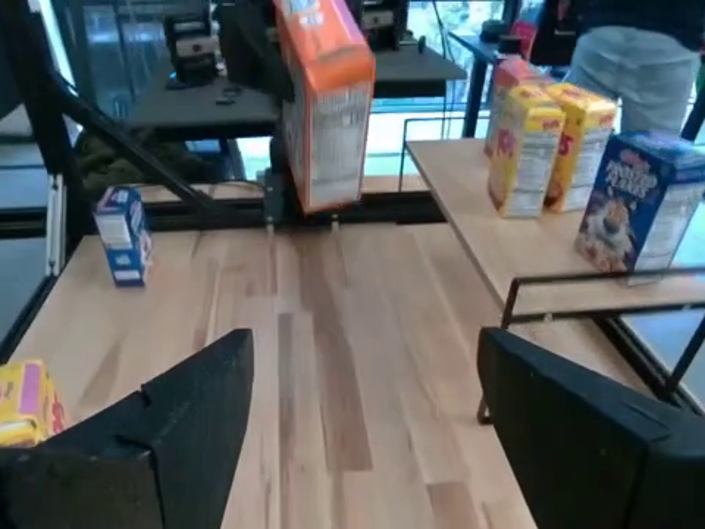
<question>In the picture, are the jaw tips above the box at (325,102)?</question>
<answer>No</answer>
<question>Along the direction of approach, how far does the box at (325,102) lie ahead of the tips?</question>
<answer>About 20.6 centimeters</answer>
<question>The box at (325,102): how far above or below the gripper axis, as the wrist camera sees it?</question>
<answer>Up: 4.7 centimeters</answer>
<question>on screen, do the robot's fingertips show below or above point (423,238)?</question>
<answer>Below</answer>
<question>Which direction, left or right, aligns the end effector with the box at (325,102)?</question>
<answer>Left</answer>
